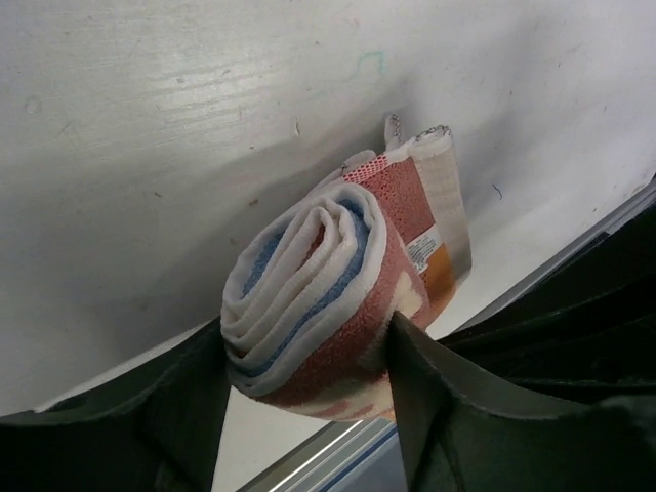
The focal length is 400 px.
Could you tell me how far apart the spot at (52, 355) and the spot at (64, 312) really are? Tell me briefly. Going straight from the spot at (52, 355) to the spot at (64, 312) covers 1.6cm.
What's the camera depth reading for the spot at (632, 335)? Tell me briefly. From the viewpoint of this photo, the spot at (632, 335) is 13.0cm away.
From the spot at (352, 474), how far is the spot at (618, 85)? Tell me briefly. Measured point to point, the spot at (352, 474) and the spot at (618, 85) are 37.6cm apart.
